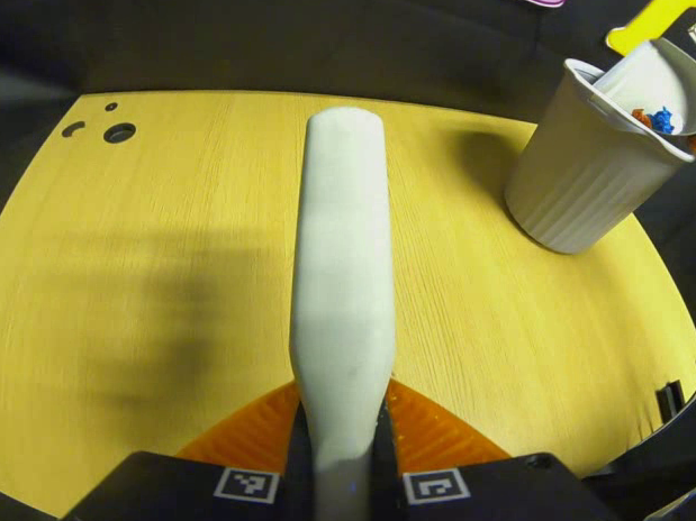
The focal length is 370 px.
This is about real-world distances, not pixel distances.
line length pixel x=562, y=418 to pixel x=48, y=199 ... 724 mm.
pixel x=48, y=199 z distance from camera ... 359 mm.
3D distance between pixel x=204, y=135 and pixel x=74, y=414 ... 457 mm.
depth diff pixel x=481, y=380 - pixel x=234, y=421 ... 242 mm.
